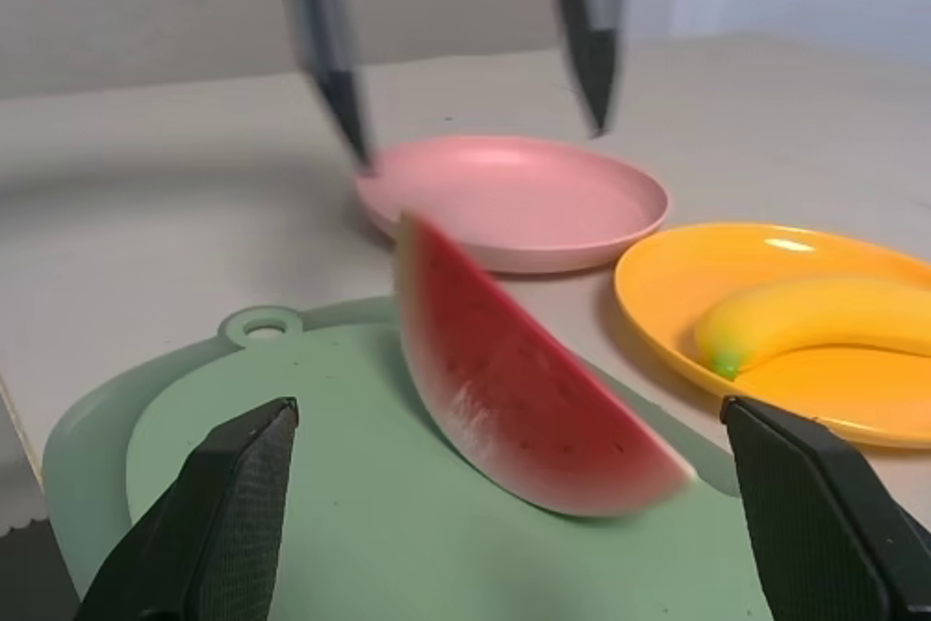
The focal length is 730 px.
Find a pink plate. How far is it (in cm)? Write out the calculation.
Location: (531, 204)
Opposite edges: (359, 192), (664, 217)
Size in pixels = sqrt((664 - 359)^2 + (217 - 192)^2) = 306 px
True size: about 17.7 cm
Depth = focal length * true size / size in pixels = 730 * 17.7 / 306 = 42.2 cm
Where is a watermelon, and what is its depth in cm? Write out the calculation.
Location: (520, 406)
Opposite edges: (397, 290), (631, 512)
Size in pixels = sqrt((631 - 397)^2 + (512 - 290)^2) = 323 px
True size: about 11.1 cm
Depth = focal length * true size / size in pixels = 730 * 11.1 / 323 = 25.1 cm
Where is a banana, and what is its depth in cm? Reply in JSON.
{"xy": [763, 323], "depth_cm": 30.9}
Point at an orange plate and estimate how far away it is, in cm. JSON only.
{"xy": [878, 397], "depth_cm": 30.4}
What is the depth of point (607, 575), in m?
0.223
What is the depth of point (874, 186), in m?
0.544
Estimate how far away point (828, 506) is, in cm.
9.3
